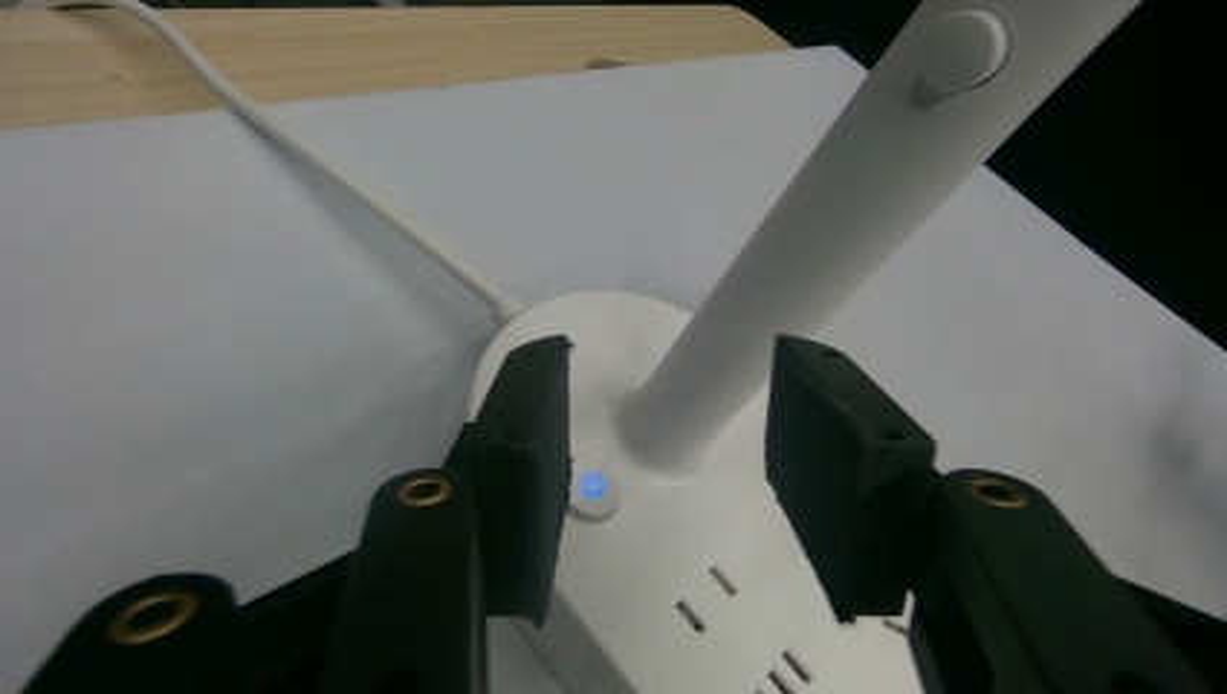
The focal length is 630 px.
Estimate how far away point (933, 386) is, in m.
0.282
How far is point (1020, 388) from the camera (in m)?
0.309
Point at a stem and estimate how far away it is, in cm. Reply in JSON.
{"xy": [811, 229], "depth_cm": 10.6}
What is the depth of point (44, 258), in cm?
16.4
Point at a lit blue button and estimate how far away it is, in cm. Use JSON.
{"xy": [591, 487], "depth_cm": 14.6}
